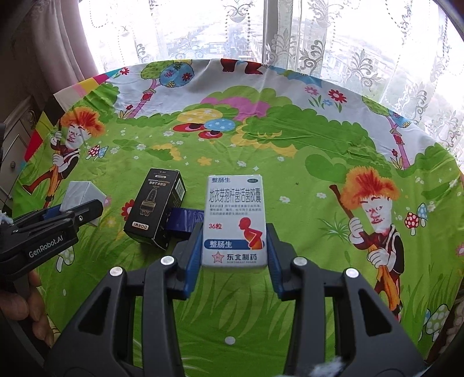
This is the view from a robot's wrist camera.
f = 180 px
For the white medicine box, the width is 4.0 centimeters.
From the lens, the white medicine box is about 11.1 centimeters away.
